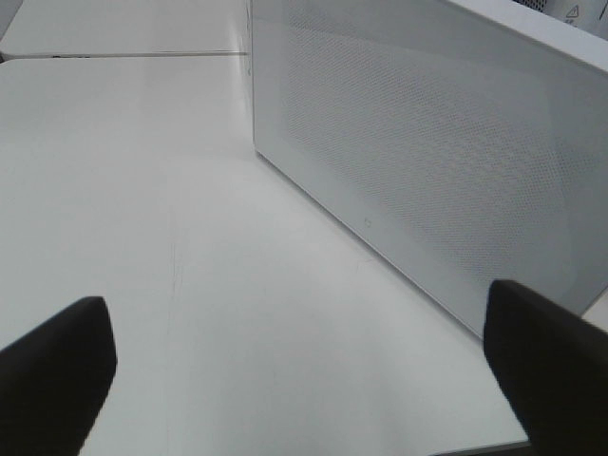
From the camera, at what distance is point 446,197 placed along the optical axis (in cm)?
35.1

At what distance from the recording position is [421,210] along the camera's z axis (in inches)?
14.88

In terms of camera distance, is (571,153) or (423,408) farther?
(423,408)

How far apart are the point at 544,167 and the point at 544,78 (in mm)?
54

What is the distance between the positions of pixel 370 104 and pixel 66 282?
30.9 centimetres

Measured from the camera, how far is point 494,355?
0.388 ft

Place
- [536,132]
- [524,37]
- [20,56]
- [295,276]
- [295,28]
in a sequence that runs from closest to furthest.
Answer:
[524,37] < [536,132] < [295,28] < [295,276] < [20,56]

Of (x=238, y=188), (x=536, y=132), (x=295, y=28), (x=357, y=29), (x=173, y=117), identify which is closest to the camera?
(x=536, y=132)

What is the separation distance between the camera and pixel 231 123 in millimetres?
593

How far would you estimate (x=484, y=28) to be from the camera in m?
0.268

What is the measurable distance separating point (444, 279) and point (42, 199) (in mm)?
407

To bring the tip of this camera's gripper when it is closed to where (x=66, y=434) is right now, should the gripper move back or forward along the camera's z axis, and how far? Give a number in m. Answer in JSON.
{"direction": "back", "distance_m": 0.022}

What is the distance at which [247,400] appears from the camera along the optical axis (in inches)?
14.24

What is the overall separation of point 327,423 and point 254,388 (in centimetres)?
6.2

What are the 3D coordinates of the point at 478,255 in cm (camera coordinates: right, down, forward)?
(13.2, 3.6, 35.3)

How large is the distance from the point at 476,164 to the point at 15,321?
0.387 metres

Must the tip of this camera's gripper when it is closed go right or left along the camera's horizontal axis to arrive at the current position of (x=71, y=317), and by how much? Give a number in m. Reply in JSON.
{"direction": "left", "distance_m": 0.050}

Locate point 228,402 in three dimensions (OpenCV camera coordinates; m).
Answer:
(-0.056, 0.149, 0.360)

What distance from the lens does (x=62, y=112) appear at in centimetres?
59.2

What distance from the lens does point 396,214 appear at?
1.329ft

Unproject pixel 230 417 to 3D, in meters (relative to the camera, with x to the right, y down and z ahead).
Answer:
(-0.054, 0.157, 0.352)

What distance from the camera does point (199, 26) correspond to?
2.483ft

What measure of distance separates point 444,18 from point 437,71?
33 millimetres

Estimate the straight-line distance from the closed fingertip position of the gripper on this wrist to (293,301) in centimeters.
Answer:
30.6

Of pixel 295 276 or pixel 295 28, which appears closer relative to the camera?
pixel 295 28

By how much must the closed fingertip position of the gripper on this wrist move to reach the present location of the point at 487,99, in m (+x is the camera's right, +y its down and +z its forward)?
(0.113, -0.097, 0.166)

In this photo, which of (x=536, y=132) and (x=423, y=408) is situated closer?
(x=536, y=132)
